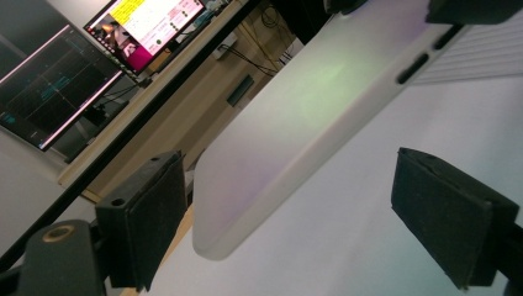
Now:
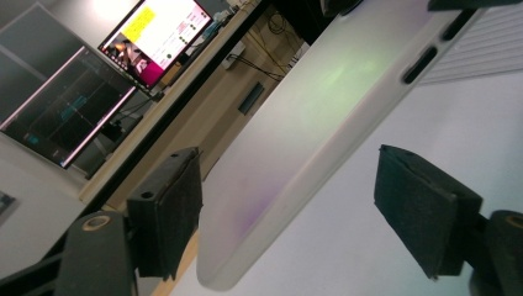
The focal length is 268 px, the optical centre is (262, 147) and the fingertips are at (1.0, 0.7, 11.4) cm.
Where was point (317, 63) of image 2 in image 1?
[316, 58]
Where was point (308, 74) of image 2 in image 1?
[307, 68]
